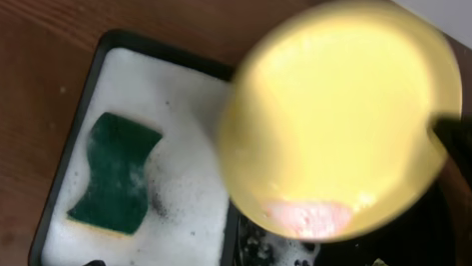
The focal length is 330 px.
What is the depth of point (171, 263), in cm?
34.2
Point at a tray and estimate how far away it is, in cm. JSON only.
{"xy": [196, 214], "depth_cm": 36.3}
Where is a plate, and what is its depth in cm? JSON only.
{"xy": [340, 114], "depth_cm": 23.8}
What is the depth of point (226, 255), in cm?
36.4
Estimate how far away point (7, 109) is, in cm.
33.0
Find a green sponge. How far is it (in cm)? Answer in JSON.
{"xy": [120, 174], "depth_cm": 32.6}
